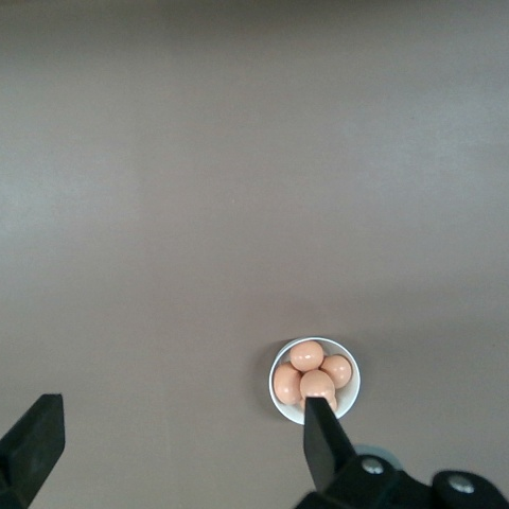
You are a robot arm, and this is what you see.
Q: To line up with the gripper, should the white bowl at (347, 395) travel right or left across the picture?
A: left
Q: How should the gripper move sideways to line up with the egg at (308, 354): to the left or to the right?
A: right
